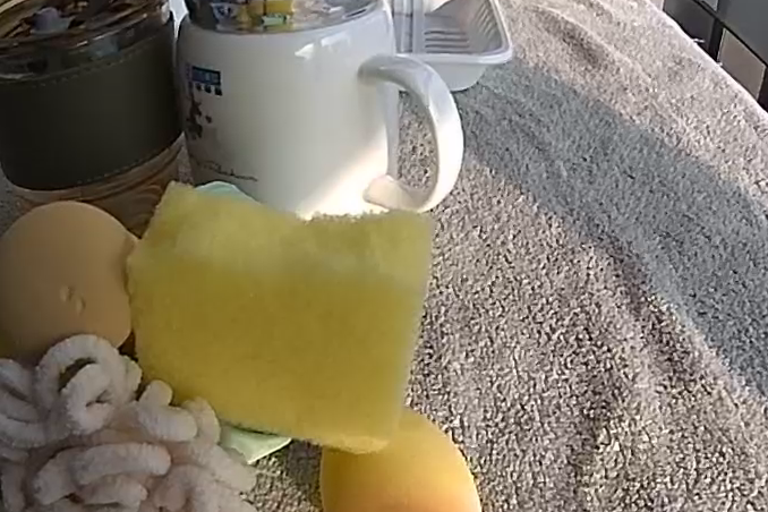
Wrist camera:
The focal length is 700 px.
If image x increased to the left instead, would the x of the rounded yellow sponge @ (57,263) minus the x of the wedge-shaped yellow sponge @ (278,320) be positive or negative? positive
If the arm on the image's right takes whichever of the two is further right, which does it take, the rounded yellow sponge @ (57,263) or the wedge-shaped yellow sponge @ (278,320)? the wedge-shaped yellow sponge
